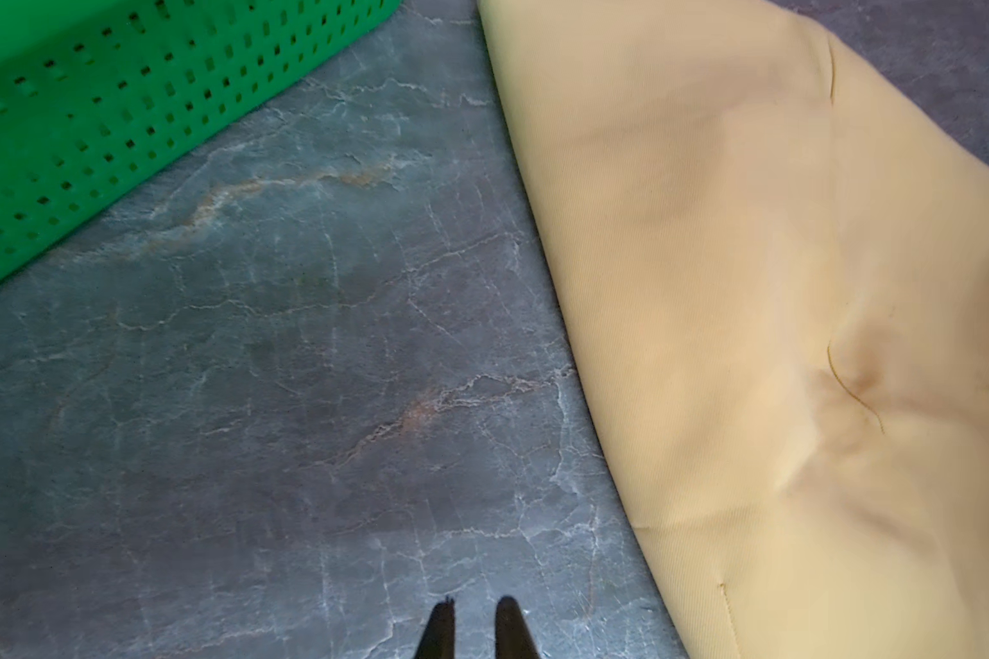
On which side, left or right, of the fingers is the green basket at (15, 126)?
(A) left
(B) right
(A) left
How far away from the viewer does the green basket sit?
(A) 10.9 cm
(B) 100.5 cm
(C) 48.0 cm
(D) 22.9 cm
(A) 10.9 cm
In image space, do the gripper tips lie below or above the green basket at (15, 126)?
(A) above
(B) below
(B) below
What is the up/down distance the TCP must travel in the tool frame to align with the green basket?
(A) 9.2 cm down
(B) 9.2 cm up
(B) 9.2 cm up
